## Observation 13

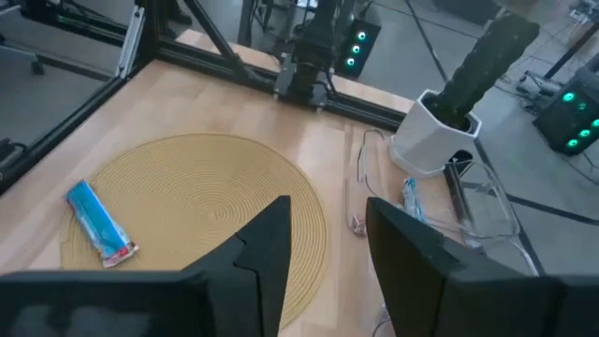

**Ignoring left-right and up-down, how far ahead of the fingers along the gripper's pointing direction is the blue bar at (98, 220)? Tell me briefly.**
Close to 23.9 cm.

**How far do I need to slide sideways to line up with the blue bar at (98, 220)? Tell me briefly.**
Probably 26.7 cm to the left.

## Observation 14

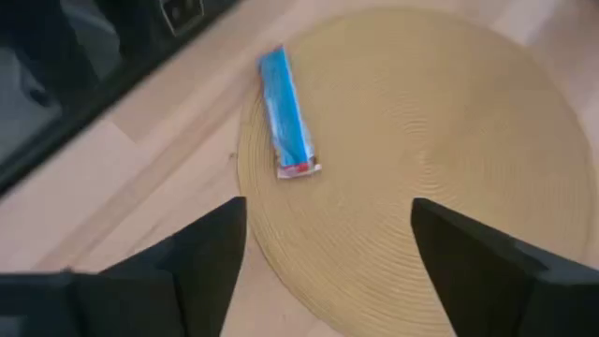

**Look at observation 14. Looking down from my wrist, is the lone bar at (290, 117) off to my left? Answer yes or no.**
Yes.

